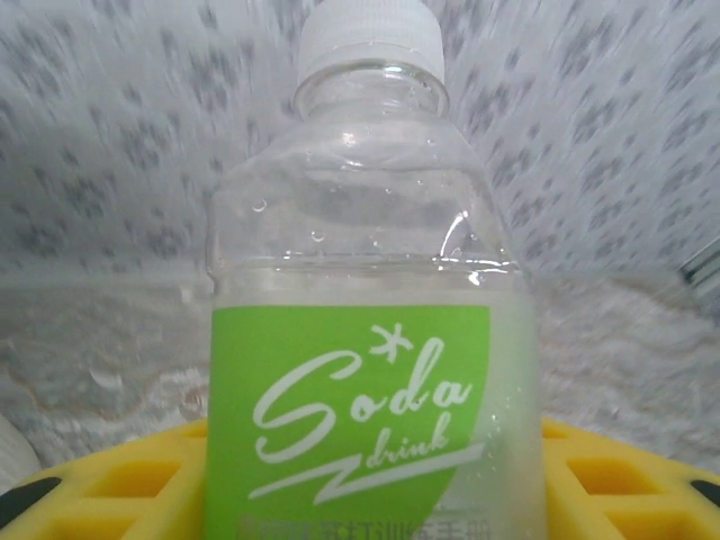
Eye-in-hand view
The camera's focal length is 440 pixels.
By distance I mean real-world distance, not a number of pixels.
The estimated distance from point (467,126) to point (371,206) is 36.6 cm.
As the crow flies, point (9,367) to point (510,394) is 48.3 cm.
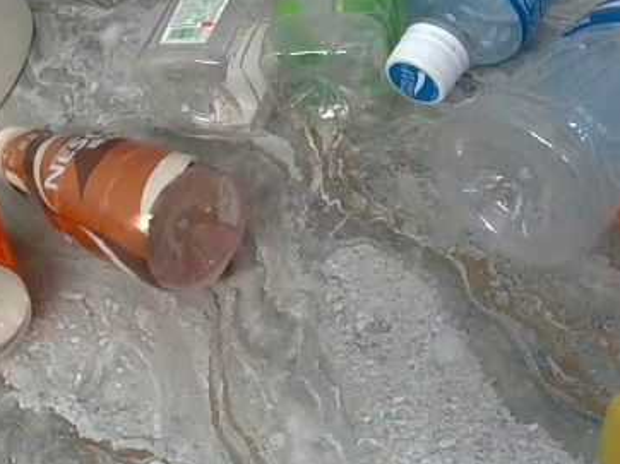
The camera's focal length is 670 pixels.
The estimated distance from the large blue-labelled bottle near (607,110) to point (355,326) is 12.4 cm.
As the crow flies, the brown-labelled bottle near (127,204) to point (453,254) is 13.3 cm.
